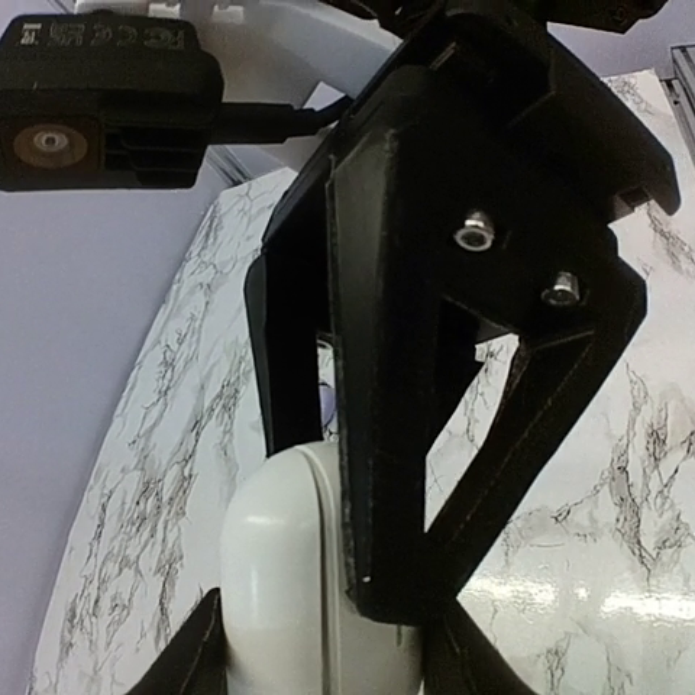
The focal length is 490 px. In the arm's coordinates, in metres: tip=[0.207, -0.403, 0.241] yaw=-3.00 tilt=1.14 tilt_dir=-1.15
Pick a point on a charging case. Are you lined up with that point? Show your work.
Charging case: pixel (280, 565)
Going straight down, the gripper lands at: (329, 611)
Error right in the image ≈ 0.007 m (measured in the arm's xy plane; from this camera angle, the point appears left of the landing spot)
Error up in the image ≈ 0.005 m
Image right, in the arm's axes = (cos(yaw), sin(yaw)) = (cos(-3.00), sin(-3.00)) = (-0.990, -0.141)
Image up, in the arm's axes = (-sin(yaw), cos(yaw)) = (0.141, -0.990)
Move = error right × image right + error up × image up = 0.007 × (-0.990, -0.141) + 0.005 × (0.141, -0.990) = (-0.006, -0.006) m
Target = tip + move = (0.207, -0.403) + (-0.006, -0.006) = (0.201, -0.409) m
Distance to move = √((-0.006)² + (-0.006)²) = 0.008 m
Lined up (within 0.02 m)? 0.008 < 0.02, so yes
